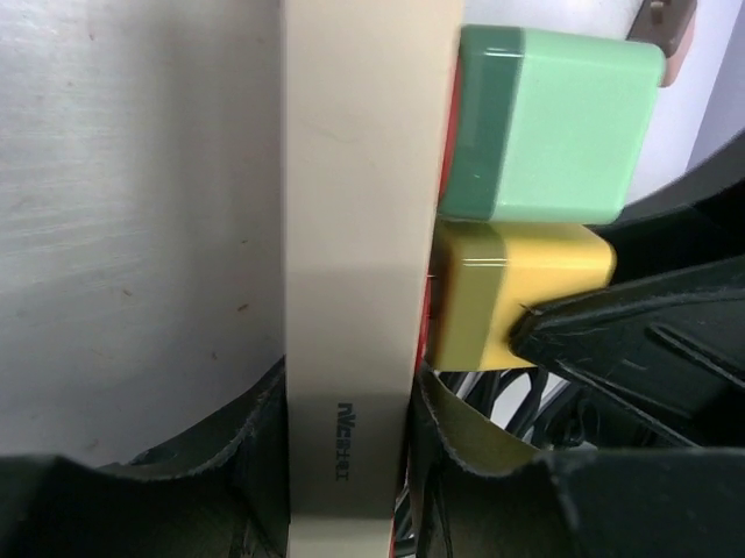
how far is the beige power strip @ (368, 63) away from the gripper tips
About 9 centimetres.

